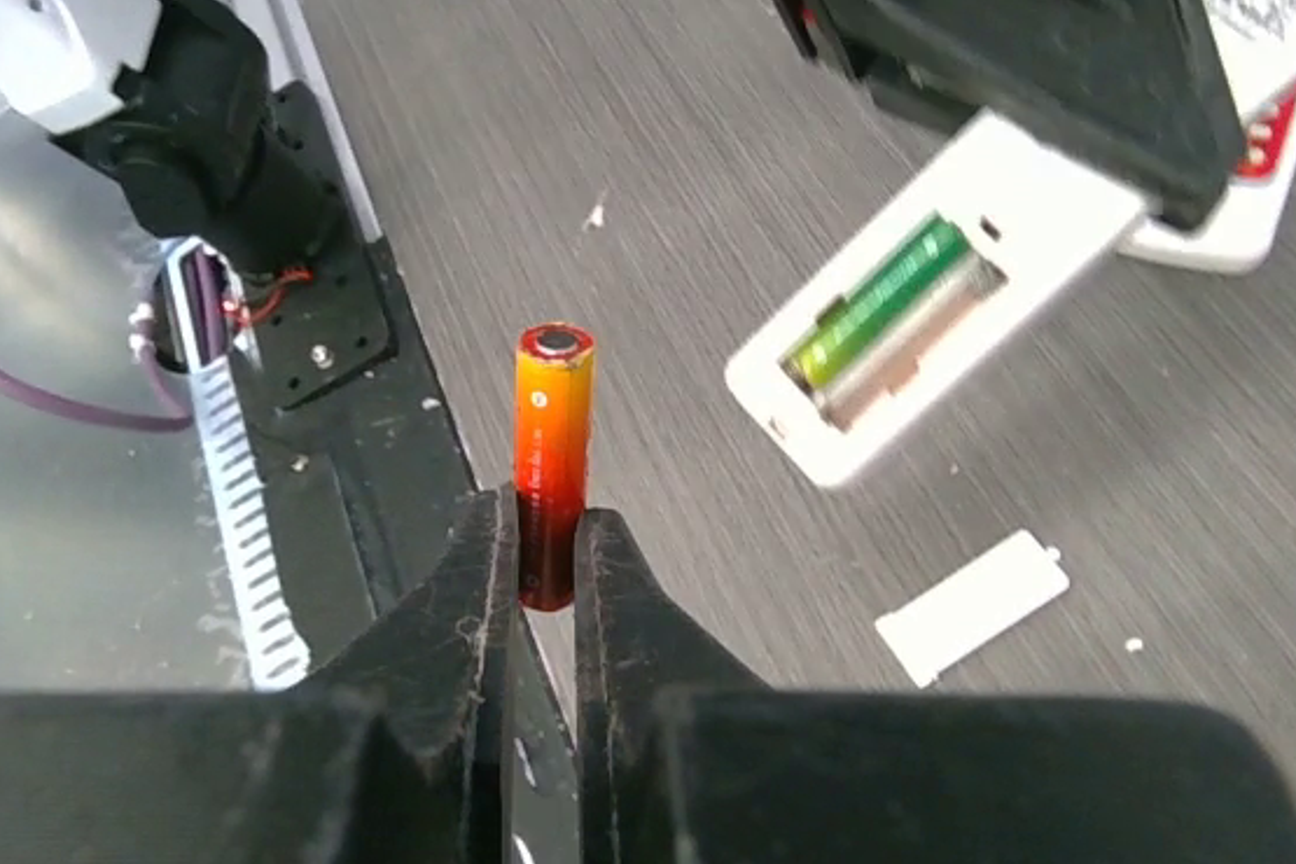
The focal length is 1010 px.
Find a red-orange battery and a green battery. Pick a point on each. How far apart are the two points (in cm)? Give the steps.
Red-orange battery: pixel (554, 349), depth ≈ 12.8 cm
Green battery: pixel (932, 251), depth ≈ 20.3 cm
Gap across the image ≈ 7.9 cm
Depth gap = 20.3 - 12.8 = 7.5 cm
Distance = √(gap across the image² + depth gap²) = √(7.9² + 7.5²) = 10.9 cm
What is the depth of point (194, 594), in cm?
47.7
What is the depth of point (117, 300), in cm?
57.8
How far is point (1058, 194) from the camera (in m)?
0.194
